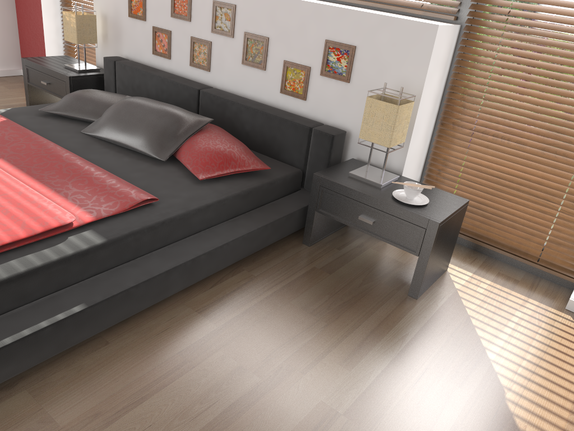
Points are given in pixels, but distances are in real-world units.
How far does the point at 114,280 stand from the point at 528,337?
1830mm

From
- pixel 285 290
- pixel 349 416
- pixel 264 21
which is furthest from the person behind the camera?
pixel 264 21

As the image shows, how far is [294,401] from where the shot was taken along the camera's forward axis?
176 centimetres

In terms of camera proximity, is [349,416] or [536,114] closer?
[349,416]

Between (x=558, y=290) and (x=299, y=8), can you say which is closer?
(x=558, y=290)

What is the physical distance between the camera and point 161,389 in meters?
1.73

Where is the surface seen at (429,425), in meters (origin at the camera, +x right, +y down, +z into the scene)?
(0.50, 0.73, 1.74)

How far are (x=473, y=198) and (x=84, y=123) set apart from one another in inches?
96.0

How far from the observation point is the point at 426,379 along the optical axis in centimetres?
194

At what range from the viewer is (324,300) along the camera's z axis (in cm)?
232

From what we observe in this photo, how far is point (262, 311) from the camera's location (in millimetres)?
2187

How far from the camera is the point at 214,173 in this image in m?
2.60

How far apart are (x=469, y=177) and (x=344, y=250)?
2.72 feet

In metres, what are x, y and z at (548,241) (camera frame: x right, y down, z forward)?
(1.39, 0.14, 2.65)

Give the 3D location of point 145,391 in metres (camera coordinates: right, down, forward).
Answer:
(-0.49, 0.61, 1.71)

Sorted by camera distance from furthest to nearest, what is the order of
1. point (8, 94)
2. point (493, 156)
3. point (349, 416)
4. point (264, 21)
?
point (8, 94), point (264, 21), point (493, 156), point (349, 416)

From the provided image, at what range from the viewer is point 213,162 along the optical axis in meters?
2.63

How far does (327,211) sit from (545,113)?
120cm

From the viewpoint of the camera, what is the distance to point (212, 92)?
10.7ft

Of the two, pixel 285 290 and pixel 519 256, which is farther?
pixel 519 256

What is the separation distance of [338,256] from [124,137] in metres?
1.38

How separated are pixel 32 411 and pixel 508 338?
6.30 ft

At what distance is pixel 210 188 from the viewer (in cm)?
253
